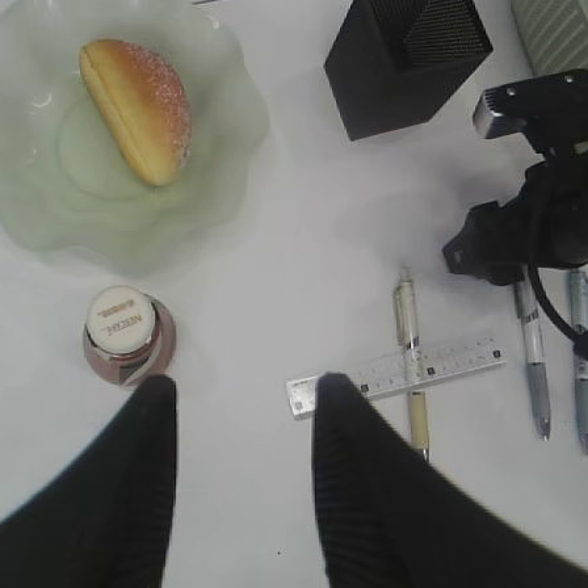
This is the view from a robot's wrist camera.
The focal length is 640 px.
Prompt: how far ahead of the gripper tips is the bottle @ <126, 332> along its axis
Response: 17.1 cm

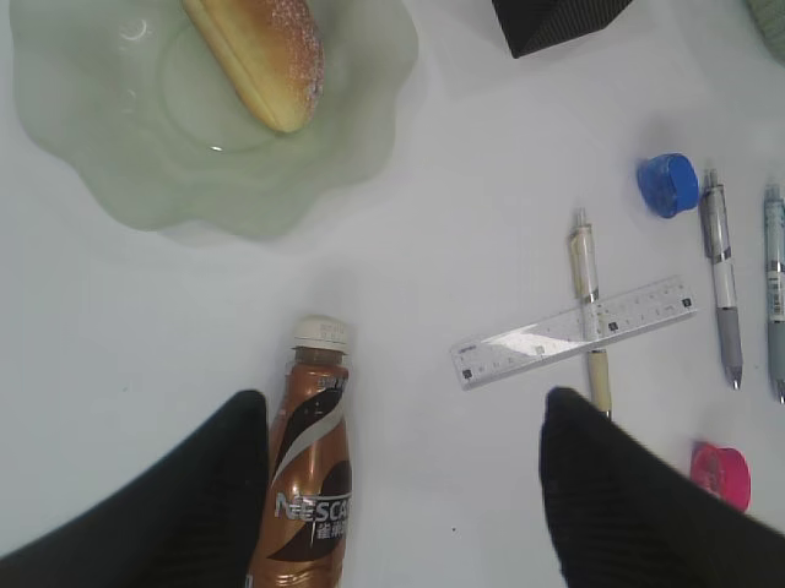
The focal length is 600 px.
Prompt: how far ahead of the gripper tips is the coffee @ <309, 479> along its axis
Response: 16.3 cm

